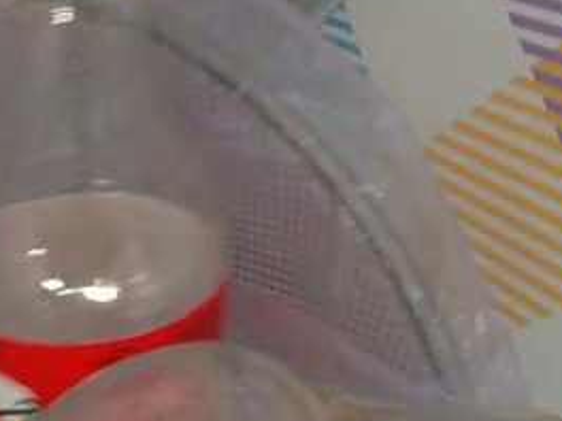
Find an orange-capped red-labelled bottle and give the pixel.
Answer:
(79, 256)

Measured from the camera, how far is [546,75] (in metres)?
0.308

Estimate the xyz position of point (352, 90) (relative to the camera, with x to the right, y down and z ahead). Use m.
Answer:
(0.018, -0.030, 0.204)

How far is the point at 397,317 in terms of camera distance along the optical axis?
19.9cm

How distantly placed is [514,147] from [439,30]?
2.50 inches

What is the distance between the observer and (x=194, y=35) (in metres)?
0.192

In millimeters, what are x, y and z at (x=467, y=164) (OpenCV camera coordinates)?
(77, -19, 347)

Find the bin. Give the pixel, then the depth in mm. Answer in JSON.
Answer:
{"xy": [309, 152], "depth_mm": 202}

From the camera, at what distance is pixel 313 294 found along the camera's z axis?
0.215m

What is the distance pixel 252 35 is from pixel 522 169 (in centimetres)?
16.4

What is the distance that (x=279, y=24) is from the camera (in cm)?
19.9

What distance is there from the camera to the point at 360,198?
0.202 meters

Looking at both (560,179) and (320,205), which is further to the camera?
(560,179)

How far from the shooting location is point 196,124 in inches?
8.19

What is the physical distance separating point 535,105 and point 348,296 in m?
0.146

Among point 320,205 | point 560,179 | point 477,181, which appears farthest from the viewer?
point 477,181

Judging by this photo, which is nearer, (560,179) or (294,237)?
(294,237)

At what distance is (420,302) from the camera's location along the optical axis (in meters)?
0.196

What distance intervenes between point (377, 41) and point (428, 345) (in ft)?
0.729
